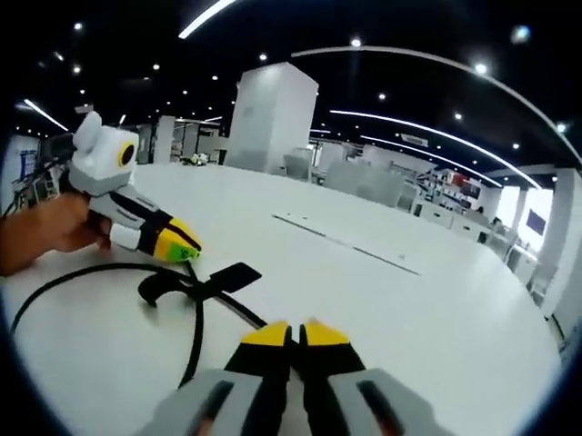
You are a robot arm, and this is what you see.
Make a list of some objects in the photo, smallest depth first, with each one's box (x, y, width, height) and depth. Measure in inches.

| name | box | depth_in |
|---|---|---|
| gray office chair | [356, 167, 50, 40] | 34.8 |
| gray office chair | [324, 161, 44, 34] | 40.0 |
| gray office chair | [396, 183, 22, 30] | 70.2 |
| gray office chair | [284, 154, 26, 27] | 99.1 |
| gray office chair | [225, 150, 42, 23] | 114.2 |

